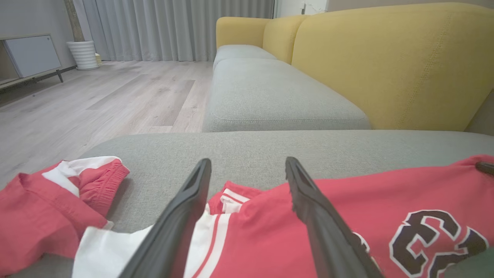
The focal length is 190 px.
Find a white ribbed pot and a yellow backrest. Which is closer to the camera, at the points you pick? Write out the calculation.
White ribbed pot: pixel (83, 50), depth ≈ 248.9 cm
Yellow backrest: pixel (402, 57), depth ≈ 55.8 cm
Compare the depths: 55.8 < 248.9
Answer: yellow backrest
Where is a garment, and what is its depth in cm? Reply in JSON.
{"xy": [55, 200], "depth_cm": 17.0}
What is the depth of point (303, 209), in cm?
8.1
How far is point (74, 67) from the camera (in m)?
2.599
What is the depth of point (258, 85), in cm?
75.1
